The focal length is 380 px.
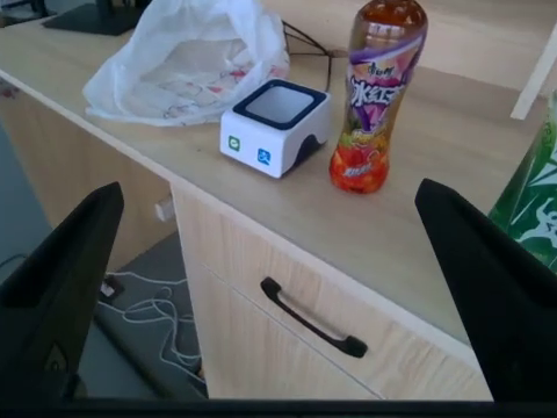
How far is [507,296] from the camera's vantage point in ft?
0.280

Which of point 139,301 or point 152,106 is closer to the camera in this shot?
point 152,106

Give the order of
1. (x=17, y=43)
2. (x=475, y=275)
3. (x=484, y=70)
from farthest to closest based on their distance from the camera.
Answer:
(x=17, y=43), (x=484, y=70), (x=475, y=275)

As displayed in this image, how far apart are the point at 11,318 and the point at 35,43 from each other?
982mm

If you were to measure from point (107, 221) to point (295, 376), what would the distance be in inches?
19.43

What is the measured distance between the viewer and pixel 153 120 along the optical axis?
0.505m

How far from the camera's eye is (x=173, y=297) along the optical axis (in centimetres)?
145.0

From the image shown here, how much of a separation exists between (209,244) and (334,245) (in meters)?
0.184

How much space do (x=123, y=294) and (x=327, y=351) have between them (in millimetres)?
1259

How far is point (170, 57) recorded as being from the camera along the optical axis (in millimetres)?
699

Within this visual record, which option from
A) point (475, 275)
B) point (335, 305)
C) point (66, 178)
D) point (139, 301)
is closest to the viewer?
point (475, 275)

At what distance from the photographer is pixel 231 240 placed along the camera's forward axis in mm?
442

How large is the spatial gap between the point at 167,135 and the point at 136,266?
1.190 metres

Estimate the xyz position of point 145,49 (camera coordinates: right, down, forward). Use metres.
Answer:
(-0.231, -0.277, 0.637)

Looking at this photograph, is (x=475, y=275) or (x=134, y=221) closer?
(x=475, y=275)

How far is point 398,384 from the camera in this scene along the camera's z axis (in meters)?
0.372

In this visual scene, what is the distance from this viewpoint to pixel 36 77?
661mm

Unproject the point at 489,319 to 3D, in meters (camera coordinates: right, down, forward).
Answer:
(0.048, 0.025, 0.091)

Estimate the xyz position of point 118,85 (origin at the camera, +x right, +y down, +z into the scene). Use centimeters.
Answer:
(-24.9, -19.3, 56.9)

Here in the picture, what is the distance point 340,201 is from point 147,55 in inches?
17.77

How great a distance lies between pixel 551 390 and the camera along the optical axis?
0.073 m

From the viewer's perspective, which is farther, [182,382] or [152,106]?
[182,382]

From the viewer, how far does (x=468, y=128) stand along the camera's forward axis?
545 mm
